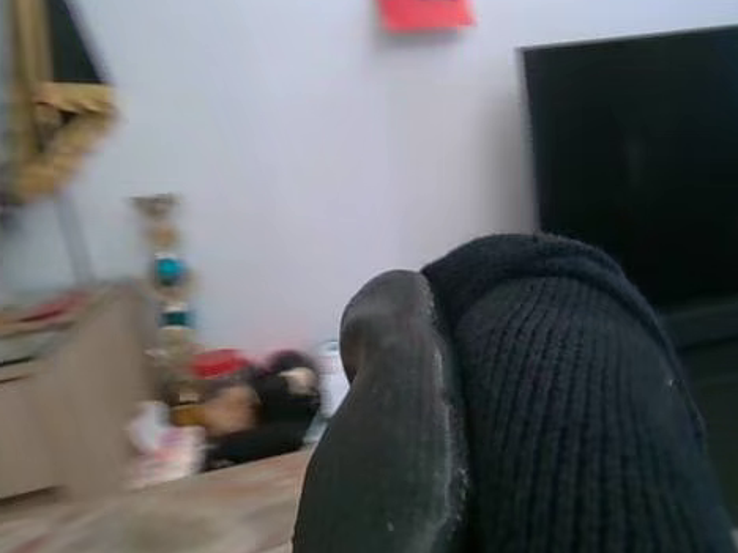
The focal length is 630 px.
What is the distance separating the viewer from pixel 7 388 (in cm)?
83.5

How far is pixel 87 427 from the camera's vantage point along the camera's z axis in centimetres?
87.1

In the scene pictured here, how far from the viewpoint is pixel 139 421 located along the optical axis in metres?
1.049

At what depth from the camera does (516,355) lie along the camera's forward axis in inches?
2.74

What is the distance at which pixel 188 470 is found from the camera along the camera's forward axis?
1.016m

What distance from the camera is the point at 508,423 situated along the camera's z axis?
70mm

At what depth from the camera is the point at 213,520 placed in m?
0.582

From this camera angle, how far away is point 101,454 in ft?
2.939

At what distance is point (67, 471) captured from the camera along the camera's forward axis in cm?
85.8

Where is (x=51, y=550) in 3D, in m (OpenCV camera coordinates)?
(-0.284, 0.246, 0.582)

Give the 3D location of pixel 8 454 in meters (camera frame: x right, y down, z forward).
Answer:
(-0.468, 0.232, 0.849)
